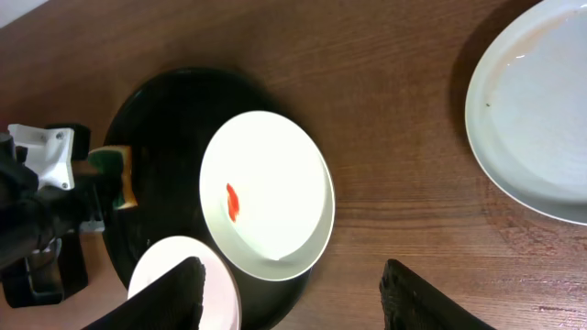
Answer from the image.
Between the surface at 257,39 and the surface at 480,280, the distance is 353mm.
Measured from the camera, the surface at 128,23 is 449mm away.
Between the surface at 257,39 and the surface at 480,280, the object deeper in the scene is the surface at 257,39.
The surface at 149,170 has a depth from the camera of 440mm.
